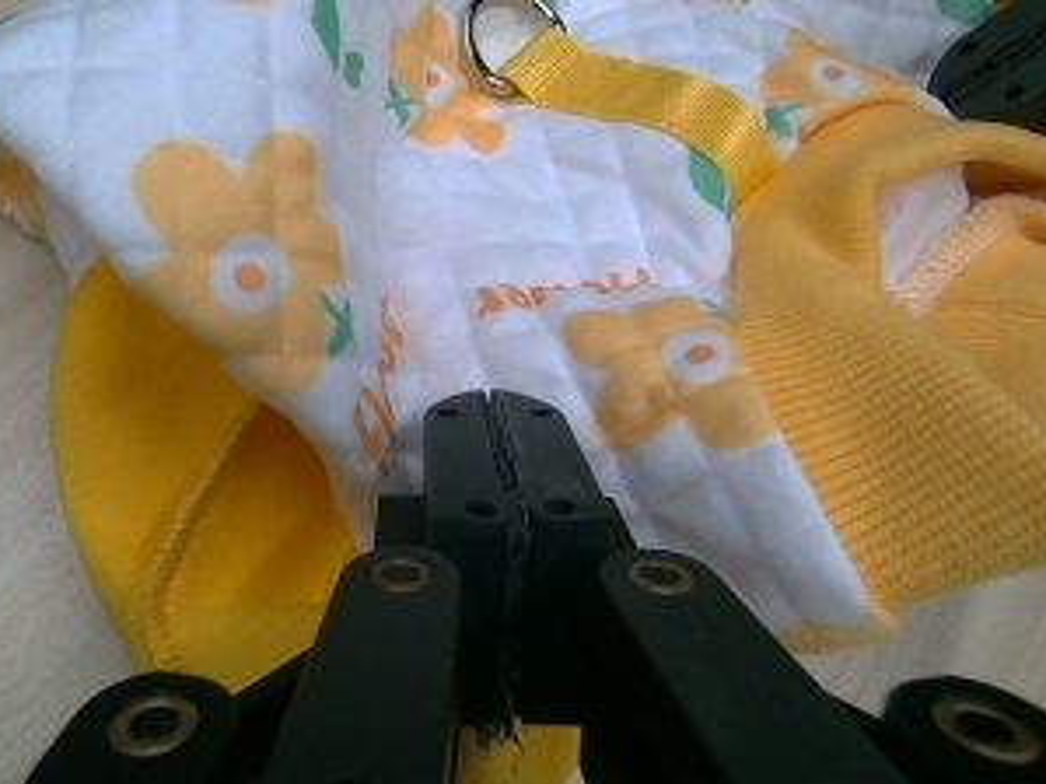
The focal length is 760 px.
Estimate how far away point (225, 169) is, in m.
0.084
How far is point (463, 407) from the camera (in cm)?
9.9
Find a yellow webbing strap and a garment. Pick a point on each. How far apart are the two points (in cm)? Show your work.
Yellow webbing strap: pixel (568, 78), depth ≈ 14.6 cm
Garment: pixel (358, 239), depth ≈ 9.7 cm
Gap across the image ≈ 5.6 cm
Depth gap = 14.6 − 9.7 = 4.9 cm
Straight-line distance = √(gap across the image² + depth gap²) = √(5.6² + 4.9²) = 7.4 cm
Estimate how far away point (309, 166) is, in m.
0.088
